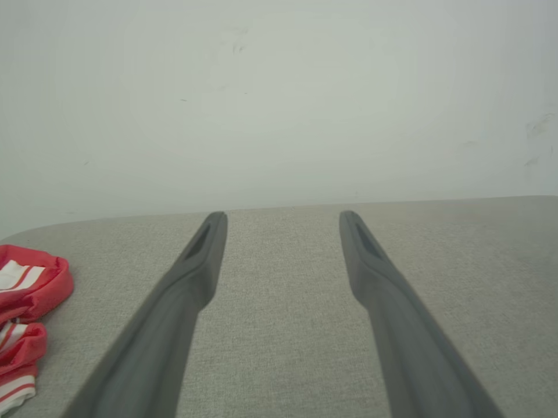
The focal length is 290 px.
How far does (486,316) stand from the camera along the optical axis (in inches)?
10.29

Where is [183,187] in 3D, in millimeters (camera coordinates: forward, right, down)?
(619, -206, -46)

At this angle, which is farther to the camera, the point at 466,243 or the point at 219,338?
the point at 466,243

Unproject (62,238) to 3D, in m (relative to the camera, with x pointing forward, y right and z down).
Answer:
(0.414, -0.310, 0.042)

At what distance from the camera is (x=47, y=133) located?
21.35 inches

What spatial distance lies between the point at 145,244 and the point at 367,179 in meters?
0.48

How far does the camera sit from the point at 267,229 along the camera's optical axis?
41.8 centimetres

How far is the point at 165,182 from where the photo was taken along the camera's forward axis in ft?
2.00

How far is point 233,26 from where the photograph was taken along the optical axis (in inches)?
19.52

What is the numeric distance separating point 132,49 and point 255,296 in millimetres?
483

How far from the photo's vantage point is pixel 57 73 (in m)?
0.50

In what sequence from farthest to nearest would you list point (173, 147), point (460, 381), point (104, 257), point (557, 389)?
point (173, 147) > point (104, 257) > point (557, 389) > point (460, 381)

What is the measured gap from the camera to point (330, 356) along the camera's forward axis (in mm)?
234

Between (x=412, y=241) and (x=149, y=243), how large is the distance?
0.35 meters

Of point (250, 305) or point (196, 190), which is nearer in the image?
point (250, 305)

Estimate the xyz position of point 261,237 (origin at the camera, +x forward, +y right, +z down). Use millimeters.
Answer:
(395, -25, 38)

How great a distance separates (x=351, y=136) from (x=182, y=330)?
59.9 cm

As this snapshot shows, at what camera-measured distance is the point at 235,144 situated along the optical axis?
0.59 meters

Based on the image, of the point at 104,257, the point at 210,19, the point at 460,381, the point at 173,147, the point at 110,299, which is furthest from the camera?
the point at 173,147

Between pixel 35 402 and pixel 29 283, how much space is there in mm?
119

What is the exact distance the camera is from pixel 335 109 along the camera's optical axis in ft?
1.90

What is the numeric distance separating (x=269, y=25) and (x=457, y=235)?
1.545ft

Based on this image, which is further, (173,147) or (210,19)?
(173,147)
